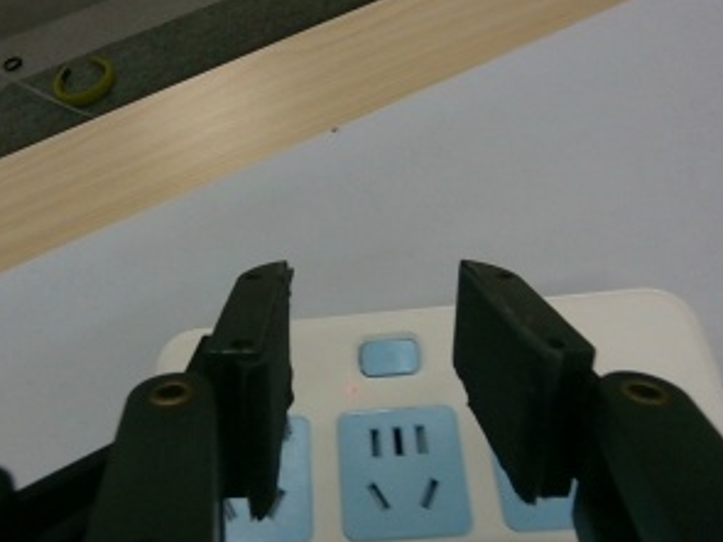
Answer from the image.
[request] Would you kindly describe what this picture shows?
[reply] Two dark gripper fingers are held over a white power strip with blue sockets, which lies on a pale surface beside a light wooden band.
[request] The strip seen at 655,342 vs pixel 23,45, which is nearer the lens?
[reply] strip seen at 655,342
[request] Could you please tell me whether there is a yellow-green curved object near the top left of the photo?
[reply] Yes, there is.
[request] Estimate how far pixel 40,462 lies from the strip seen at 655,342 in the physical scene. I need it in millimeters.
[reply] 208
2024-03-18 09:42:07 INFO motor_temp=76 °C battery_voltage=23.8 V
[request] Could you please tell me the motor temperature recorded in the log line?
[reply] 76 °C
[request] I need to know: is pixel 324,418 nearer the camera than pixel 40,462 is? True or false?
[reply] true
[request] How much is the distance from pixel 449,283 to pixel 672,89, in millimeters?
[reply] 142
